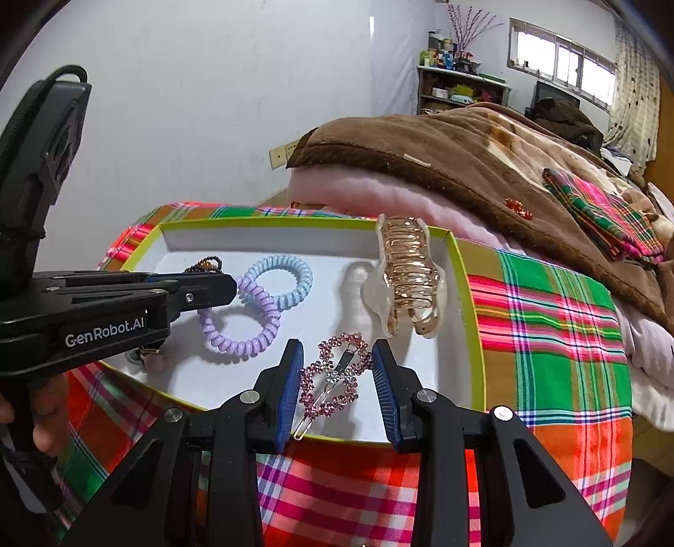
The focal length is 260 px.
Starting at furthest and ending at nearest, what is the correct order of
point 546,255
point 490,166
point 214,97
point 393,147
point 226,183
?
point 226,183 > point 214,97 > point 490,166 > point 393,147 > point 546,255

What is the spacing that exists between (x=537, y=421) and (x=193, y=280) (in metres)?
0.22

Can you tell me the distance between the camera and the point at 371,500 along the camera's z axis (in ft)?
0.32

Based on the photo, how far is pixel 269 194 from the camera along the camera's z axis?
3.574 feet

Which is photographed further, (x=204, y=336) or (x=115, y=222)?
(x=115, y=222)

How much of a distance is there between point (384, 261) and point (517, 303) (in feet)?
0.41

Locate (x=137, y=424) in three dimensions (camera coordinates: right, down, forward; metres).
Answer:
(-0.134, 0.096, 0.117)

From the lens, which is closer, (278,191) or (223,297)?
(223,297)

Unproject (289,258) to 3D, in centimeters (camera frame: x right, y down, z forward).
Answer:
(-3.7, -1.9, 20.3)

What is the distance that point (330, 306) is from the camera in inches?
7.04

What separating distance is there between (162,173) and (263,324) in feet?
2.68

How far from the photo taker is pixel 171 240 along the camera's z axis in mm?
231

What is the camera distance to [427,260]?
14.0 centimetres

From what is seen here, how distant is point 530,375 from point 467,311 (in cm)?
7.0

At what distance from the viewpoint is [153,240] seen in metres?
0.21

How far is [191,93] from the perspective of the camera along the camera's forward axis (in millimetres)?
578

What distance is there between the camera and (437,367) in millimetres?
144

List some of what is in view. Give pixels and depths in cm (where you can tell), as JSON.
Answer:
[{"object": "plaid cloth", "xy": [547, 336], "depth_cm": 14.5}, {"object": "blue spiral tie", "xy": [282, 282]}, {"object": "pink quilt", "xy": [379, 189], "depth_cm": 32.3}, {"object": "pink rhinestone hair clip", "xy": [332, 378], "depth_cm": 11.5}]
